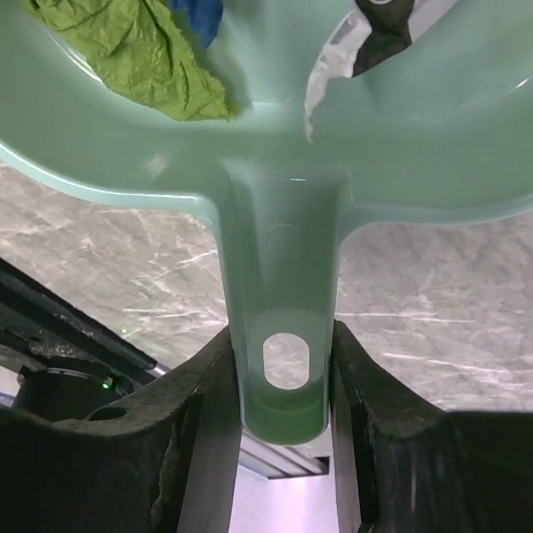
Rotate the picture so its right edge becomes the top. Is the green dustpan now above or below the dustpan handle?
A: below
B: above
B
Suppose someone at the camera is told the dustpan handle is leftward of the green dustpan. Were they told the truth?
A: yes
B: no
A
If the screen darkens row by row starting at the bottom, which of the dustpan handle or the green dustpan goes dark first?
A: the dustpan handle
B: the green dustpan
A
